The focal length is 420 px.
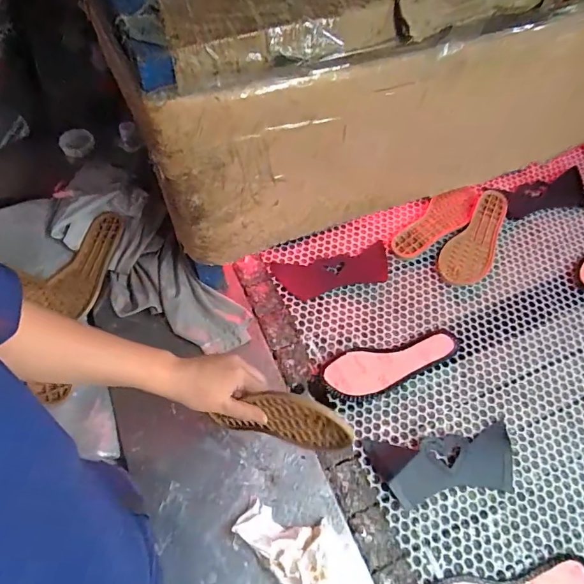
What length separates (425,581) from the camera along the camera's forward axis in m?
0.522

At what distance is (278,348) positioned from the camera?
0.693m

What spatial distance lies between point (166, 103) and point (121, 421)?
41.4cm

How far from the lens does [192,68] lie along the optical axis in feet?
1.272

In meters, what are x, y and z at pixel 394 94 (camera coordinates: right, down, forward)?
(0.120, -0.229, 0.488)

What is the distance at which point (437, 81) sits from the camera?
498 millimetres

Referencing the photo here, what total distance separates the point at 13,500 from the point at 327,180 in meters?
0.461

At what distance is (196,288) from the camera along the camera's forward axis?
0.678m

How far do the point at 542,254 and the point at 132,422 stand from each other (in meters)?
0.772

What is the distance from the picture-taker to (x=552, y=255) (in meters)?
0.797

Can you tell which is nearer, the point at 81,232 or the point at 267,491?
the point at 267,491

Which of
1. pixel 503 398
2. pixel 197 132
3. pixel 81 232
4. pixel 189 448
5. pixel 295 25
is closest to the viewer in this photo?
pixel 295 25

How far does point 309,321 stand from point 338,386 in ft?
0.394

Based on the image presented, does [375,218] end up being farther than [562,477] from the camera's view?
Yes

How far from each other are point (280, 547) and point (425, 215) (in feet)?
2.040

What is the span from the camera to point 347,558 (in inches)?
20.22

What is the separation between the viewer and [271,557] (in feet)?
1.604

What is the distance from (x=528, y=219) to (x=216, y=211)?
64.7cm

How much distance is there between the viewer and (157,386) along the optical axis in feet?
1.508

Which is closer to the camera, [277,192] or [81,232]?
[277,192]

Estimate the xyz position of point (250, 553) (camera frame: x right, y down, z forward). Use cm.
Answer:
(-5.0, 31.7, 50.8)

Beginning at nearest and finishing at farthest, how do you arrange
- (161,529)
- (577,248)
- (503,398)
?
(161,529) < (503,398) < (577,248)

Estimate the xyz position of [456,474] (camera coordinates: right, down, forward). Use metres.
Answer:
(0.229, 0.255, 0.586)
